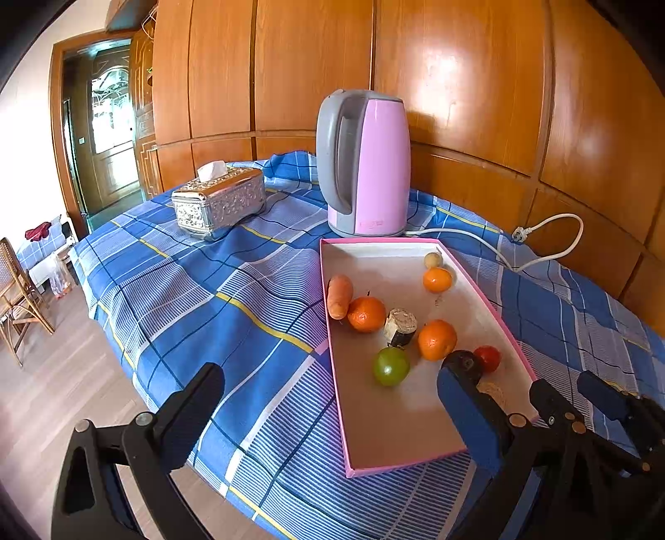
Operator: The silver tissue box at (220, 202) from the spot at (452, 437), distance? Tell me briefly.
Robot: About 18.4in, straight-line.
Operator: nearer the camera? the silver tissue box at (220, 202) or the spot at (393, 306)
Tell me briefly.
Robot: I'd say the spot at (393, 306).
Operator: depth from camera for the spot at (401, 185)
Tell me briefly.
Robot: Maybe 14.4in.
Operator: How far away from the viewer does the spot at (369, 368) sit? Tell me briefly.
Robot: The depth is 8.7in.
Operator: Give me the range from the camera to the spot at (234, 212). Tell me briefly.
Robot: Estimated at 17.5in.
